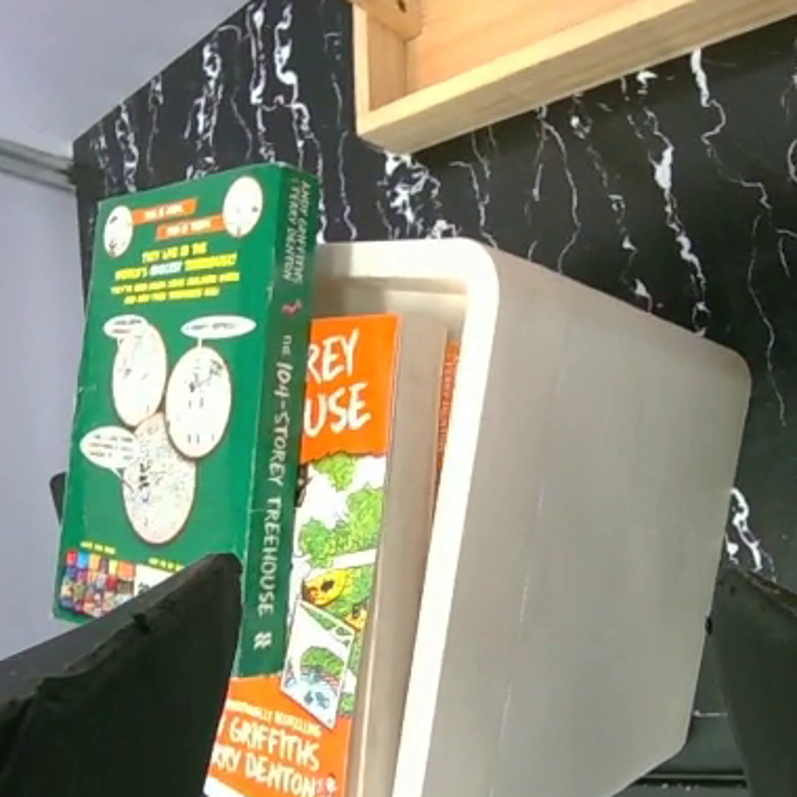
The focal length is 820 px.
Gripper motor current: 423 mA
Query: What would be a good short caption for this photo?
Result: Treehouse books in a pale bin
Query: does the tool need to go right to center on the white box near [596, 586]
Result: yes
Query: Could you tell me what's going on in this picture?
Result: Between the dark jaws of a gripper, a green book and an orange one stick out of a whitish bin on a black surface with white marbling, with part of a wooden tray above.
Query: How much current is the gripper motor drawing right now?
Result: 423 mA
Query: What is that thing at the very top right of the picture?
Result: It looks like part of a light wooden tray or open box.
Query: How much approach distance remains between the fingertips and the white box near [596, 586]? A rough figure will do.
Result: around 12 cm
